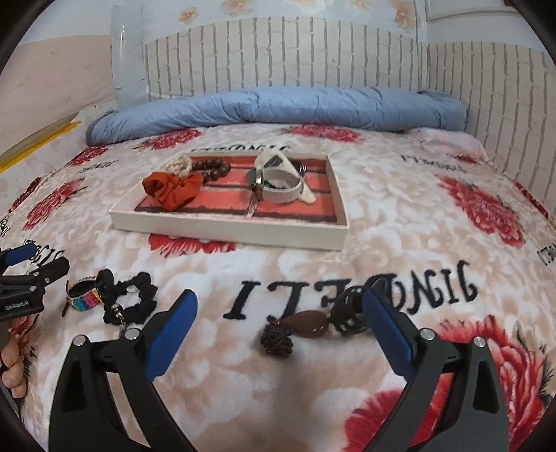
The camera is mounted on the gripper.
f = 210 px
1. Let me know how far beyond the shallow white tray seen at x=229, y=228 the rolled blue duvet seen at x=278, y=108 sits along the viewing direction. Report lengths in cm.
Estimated 52.3 cm.
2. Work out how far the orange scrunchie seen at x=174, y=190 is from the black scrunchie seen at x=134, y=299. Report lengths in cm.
Looks like 17.7 cm.
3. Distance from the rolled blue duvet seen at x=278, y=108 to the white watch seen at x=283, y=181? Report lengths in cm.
It's about 58.1 cm.
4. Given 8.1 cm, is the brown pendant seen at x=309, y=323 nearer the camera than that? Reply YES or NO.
NO.
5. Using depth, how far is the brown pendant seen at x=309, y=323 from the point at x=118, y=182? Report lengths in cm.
I'd say 50.9 cm.
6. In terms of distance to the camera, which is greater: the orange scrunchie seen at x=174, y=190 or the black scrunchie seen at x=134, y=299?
The orange scrunchie is deeper.
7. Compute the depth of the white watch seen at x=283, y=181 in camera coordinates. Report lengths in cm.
Around 33.5 cm.
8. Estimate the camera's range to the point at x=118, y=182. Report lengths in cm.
Roughly 40.0 cm from the viewpoint.
